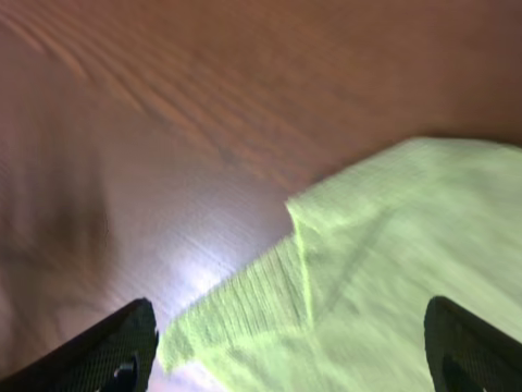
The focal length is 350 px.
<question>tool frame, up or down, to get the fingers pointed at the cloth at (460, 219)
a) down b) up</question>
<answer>a</answer>
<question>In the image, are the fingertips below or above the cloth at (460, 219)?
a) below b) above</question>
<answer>a</answer>
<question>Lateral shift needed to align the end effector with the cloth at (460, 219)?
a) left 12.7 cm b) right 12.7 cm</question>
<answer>b</answer>
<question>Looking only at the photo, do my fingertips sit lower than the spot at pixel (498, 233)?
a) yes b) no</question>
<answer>a</answer>
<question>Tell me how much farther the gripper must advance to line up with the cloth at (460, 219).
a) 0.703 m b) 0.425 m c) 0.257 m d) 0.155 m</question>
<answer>d</answer>
